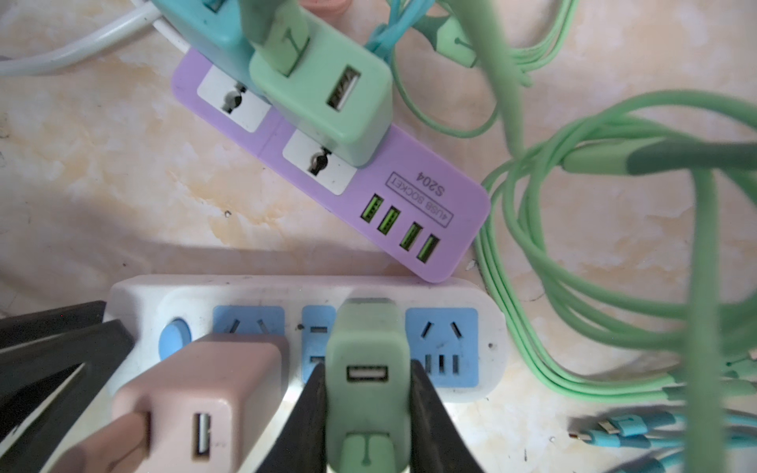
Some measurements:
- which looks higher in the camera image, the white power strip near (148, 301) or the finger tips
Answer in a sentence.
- In the camera image, the white power strip near (148, 301) appears higher than the finger tips.
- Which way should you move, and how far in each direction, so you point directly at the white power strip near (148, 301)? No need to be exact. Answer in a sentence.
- It needs 10 centimeters to the left and 0 centimeters up.
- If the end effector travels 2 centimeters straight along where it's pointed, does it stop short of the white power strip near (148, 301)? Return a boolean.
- True
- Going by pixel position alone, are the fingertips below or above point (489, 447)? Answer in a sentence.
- The fingertips appear above point (489, 447) in the picture.
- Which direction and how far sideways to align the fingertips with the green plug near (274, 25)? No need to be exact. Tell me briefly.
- Estimate: 2 centimeters to the left.
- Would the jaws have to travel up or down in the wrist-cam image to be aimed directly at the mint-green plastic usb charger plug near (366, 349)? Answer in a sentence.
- Go up to aim at the mint-green plastic usb charger plug near (366, 349).
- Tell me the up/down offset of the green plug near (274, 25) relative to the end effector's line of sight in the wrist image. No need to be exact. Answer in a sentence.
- Nudge it 10 centimeters up.
